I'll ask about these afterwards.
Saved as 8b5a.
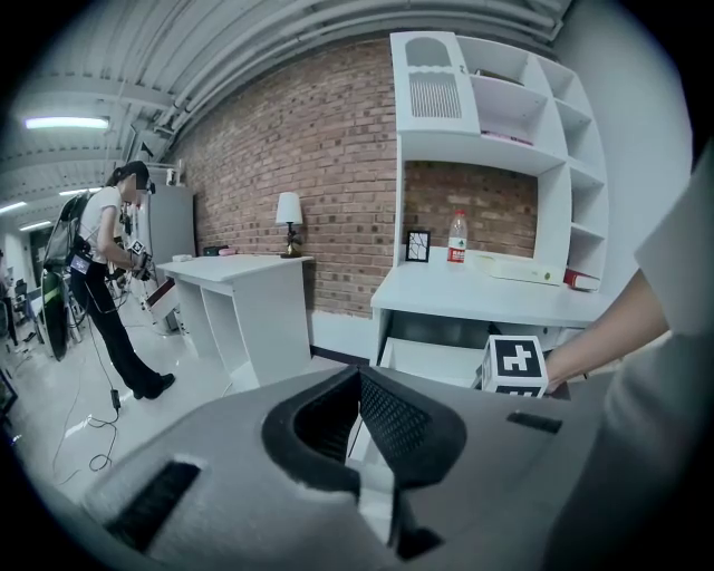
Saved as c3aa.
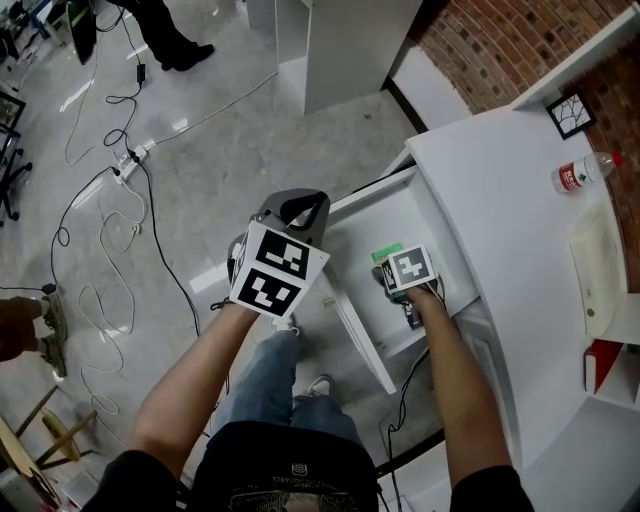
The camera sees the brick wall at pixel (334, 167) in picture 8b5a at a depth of 87.1 cm.
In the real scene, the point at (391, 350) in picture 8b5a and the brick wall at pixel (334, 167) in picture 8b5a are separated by 100.7 cm, point to point.
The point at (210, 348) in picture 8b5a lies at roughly 102.6 cm from the camera.
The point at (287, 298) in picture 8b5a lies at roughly 87.6 cm from the camera.
